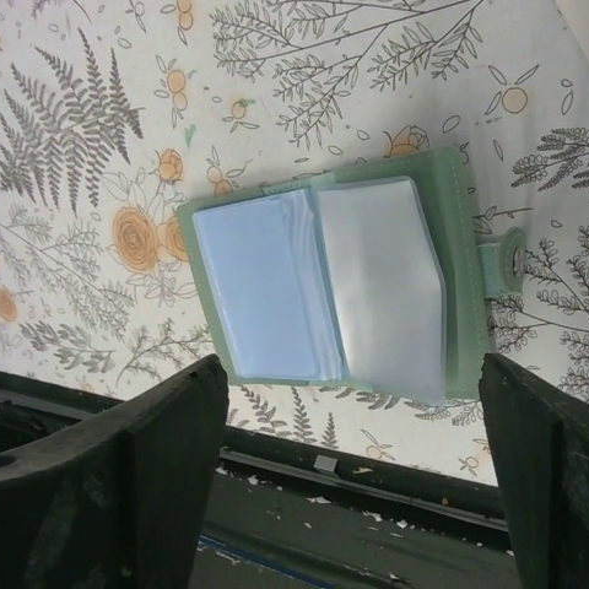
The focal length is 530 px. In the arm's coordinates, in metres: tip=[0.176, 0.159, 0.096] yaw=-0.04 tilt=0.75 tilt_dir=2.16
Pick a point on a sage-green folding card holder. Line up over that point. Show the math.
Sage-green folding card holder: at (436, 168)
Going straight down, the gripper lands at: (443, 301)
Error right in the picture ≈ -0.007 m
Error up in the picture ≈ 0.051 m
Picture right, in the arm's axes = (cos(yaw), sin(yaw)) = (cos(-0.04), sin(-0.04)) = (0.999, -0.040)
Picture up, in the arm's axes = (-sin(yaw), cos(yaw)) = (0.040, 0.999)
Move = error right · picture right + error up · picture up = -0.007 · (0.999, -0.040) + 0.051 · (0.040, 0.999) = (-0.005, 0.051) m
New position = tip + move = (0.176, 0.159) + (-0.005, 0.051) = (0.171, 0.210) m
Length of the move = √((-0.005)² + 0.051²) = 0.051 m
Lined up to begin with (within 0.02 m)? 0.051 ≥ 0.02, so no
